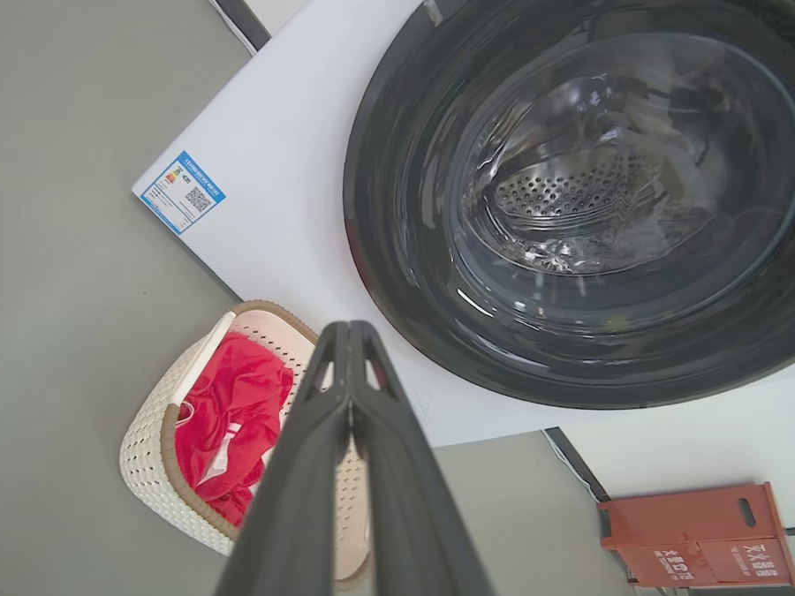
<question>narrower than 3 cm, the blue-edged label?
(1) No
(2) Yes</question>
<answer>1</answer>
